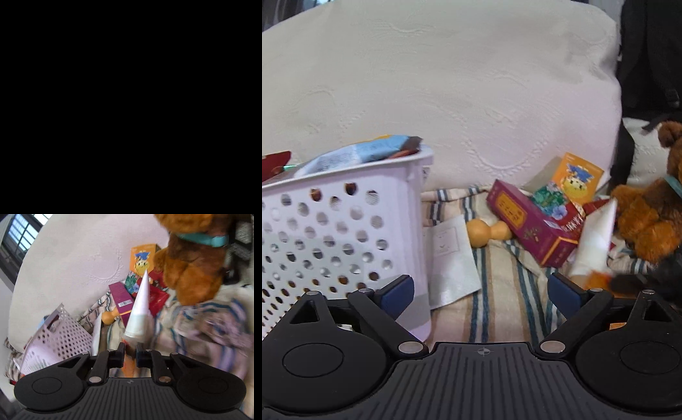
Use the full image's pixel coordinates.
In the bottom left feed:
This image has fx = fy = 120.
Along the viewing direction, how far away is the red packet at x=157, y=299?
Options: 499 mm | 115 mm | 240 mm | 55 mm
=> 240 mm
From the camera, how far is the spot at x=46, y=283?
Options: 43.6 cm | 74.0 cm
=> 43.6 cm
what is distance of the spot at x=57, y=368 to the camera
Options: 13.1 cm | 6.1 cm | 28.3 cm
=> 6.1 cm
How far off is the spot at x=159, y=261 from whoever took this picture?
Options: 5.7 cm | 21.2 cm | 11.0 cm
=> 21.2 cm
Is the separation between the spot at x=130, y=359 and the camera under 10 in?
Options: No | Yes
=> Yes
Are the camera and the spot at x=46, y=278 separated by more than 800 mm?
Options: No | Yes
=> No
